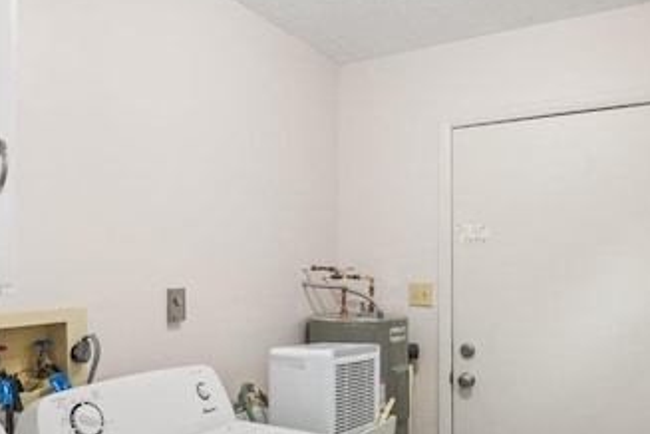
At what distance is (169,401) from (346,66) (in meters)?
2.14

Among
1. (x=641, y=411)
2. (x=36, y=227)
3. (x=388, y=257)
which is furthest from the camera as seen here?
(x=388, y=257)

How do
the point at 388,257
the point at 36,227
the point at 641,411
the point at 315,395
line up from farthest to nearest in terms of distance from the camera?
1. the point at 388,257
2. the point at 641,411
3. the point at 315,395
4. the point at 36,227

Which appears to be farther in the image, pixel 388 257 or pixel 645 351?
pixel 388 257

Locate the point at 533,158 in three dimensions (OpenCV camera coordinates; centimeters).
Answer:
(91, -25, 276)

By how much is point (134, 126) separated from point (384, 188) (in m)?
1.45

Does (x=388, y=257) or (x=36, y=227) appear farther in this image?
(x=388, y=257)

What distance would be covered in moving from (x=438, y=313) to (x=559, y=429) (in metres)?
0.71

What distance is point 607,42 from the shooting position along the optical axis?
8.79 ft

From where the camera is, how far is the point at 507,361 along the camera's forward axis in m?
2.72

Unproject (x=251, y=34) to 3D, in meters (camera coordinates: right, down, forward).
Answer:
(-0.32, -0.76, 2.59)

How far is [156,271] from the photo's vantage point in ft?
6.62

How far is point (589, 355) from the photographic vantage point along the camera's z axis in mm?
2578

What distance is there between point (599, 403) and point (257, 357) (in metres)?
1.44

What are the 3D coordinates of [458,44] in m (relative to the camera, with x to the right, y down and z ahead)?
(0.61, -0.80, 2.97)

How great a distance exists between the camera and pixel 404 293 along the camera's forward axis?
2.97m

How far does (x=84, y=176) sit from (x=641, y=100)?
2.17 m

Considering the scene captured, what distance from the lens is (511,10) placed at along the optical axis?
105 inches

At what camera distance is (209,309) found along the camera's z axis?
224 centimetres

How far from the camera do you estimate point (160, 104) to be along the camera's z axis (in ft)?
6.85

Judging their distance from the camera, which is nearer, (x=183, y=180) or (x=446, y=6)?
(x=183, y=180)

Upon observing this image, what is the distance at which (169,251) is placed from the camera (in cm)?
208

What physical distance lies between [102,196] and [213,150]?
59cm
